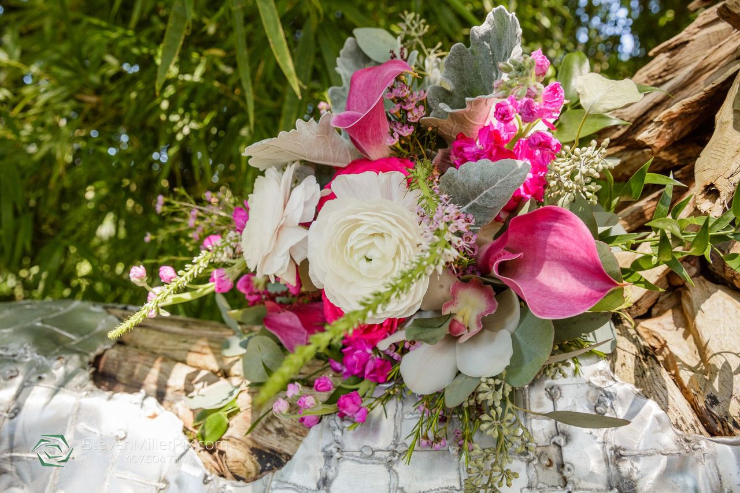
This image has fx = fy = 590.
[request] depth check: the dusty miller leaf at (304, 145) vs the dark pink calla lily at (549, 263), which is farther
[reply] the dusty miller leaf
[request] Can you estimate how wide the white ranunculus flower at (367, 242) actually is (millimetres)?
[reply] 65 millimetres
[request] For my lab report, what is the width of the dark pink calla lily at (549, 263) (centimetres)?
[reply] 6.6 centimetres
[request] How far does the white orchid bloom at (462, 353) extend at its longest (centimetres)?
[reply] 7.7 centimetres
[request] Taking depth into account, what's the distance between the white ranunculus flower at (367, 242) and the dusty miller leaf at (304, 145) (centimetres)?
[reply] 9.4 centimetres
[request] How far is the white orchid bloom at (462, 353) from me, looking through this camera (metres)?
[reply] 0.352 metres
